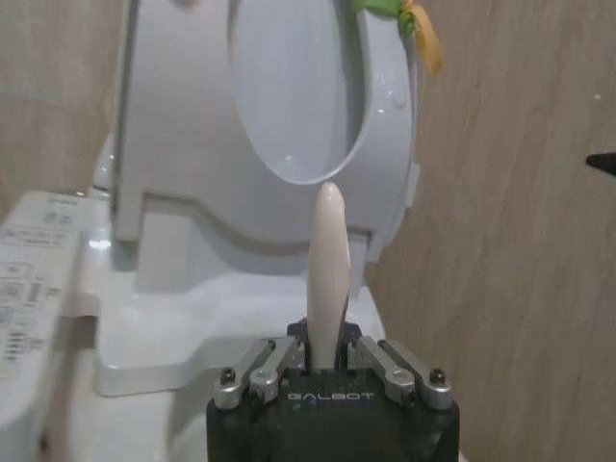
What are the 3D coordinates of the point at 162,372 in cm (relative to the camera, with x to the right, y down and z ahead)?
(-15.3, 10.3, 31.8)

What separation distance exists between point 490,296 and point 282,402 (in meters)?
0.653

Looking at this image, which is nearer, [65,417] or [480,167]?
[65,417]

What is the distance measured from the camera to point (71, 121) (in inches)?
21.98

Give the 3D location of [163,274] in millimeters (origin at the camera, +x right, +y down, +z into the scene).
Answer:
(-168, 32, 352)

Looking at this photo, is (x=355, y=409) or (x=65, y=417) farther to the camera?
(x=65, y=417)

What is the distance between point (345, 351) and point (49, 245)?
0.999 ft

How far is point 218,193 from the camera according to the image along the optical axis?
0.354m

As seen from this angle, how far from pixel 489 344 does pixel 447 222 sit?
21.8 centimetres

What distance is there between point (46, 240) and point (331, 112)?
0.366 metres

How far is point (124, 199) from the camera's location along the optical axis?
1.026ft

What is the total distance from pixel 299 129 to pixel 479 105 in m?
0.458

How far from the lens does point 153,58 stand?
28.7 centimetres

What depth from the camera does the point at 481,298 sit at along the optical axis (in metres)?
0.660

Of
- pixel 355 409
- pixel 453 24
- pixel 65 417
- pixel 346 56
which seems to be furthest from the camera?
pixel 453 24

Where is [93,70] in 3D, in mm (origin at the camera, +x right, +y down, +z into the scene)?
(-393, -225, 558)

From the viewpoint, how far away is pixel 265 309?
41.4 cm

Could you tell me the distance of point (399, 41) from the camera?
463mm

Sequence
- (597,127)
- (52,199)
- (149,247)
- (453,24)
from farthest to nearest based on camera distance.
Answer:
1. (453,24)
2. (597,127)
3. (52,199)
4. (149,247)

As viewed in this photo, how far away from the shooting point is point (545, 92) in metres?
0.582

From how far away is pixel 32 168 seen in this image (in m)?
0.548

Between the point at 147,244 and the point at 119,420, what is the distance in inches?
5.16

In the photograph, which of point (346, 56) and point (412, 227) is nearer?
point (346, 56)
